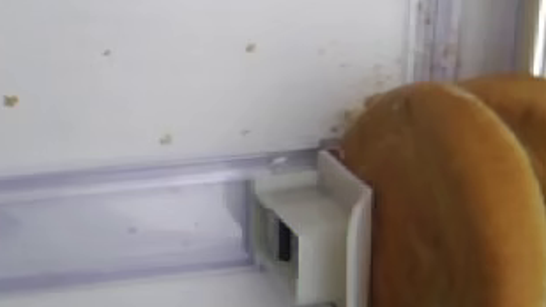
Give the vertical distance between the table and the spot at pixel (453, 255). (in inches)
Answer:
3.0
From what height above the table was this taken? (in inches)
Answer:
9.0
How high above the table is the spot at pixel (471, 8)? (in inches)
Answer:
0.0
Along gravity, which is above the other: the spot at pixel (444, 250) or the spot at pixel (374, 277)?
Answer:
spot at pixel (444, 250)
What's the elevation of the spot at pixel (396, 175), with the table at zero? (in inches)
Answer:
2.1
